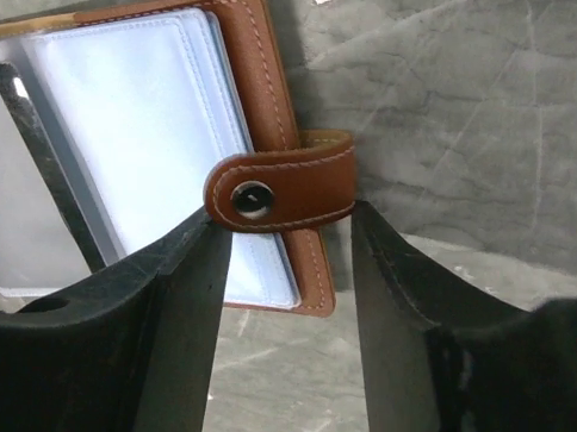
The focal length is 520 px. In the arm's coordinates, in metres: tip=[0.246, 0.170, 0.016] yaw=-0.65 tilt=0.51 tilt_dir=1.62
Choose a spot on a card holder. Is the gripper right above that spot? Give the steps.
Card holder: at (301, 162)
Spot straight below the gripper: (299, 194)
Offset right in the image: about 0.009 m
Offset up in the image: about 0.024 m
Image right, in the arm's axes = (cos(yaw), sin(yaw)) = (cos(-0.65), sin(-0.65)) = (0.796, -0.605)
Image up, in the arm's axes = (-sin(yaw), cos(yaw)) = (0.605, 0.796)
Move = offset right * image right + offset up * image up = 0.009 * (0.796, -0.605) + 0.024 * (0.605, 0.796) = (0.022, 0.014) m
Target = tip + move = (0.246, 0.170) + (0.022, 0.014) = (0.268, 0.184) m
Distance to move = sqrt(0.022^2 + 0.014^2) = 0.026 m
Lined up (within 0.02 m)? 0.026 >= 0.02, so no
